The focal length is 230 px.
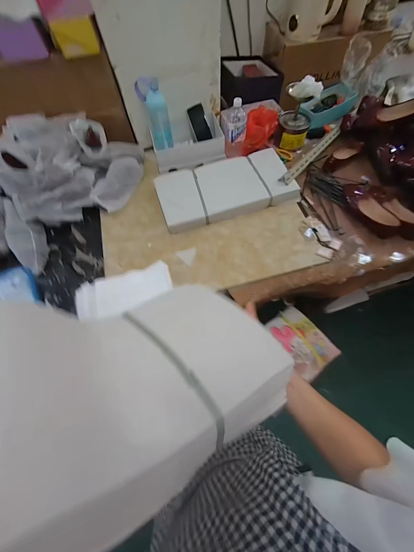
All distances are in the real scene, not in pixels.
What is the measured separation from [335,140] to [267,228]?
627mm

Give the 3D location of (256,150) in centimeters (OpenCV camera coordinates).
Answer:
(22.4, -56.4, 103.5)

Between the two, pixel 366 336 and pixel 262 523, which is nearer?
pixel 262 523

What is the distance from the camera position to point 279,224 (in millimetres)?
908

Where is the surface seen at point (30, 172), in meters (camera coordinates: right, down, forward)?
(-0.635, -0.372, 0.824)

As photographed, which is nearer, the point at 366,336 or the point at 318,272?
the point at 318,272

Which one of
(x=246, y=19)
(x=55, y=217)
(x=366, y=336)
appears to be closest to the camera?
(x=55, y=217)

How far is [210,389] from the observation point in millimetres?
266

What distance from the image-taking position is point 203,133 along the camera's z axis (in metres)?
1.078

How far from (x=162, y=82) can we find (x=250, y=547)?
120.1 cm

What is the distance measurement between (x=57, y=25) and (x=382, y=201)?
1.274 metres

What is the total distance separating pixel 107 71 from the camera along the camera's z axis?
830 mm

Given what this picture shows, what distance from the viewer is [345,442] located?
328 mm

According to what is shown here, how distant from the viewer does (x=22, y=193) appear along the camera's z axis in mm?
841

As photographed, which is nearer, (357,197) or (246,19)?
(357,197)

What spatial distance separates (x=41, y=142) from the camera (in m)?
0.821

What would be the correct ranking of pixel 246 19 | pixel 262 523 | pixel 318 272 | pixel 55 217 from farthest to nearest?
pixel 246 19 → pixel 55 217 → pixel 318 272 → pixel 262 523

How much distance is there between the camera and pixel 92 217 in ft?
3.217

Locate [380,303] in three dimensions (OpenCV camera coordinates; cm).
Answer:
(118.7, 18.8, 157.3)

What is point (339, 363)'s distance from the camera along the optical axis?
1760 millimetres

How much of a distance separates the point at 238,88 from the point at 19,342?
52.83 inches

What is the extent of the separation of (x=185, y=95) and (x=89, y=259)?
771mm

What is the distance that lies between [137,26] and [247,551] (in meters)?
1.178
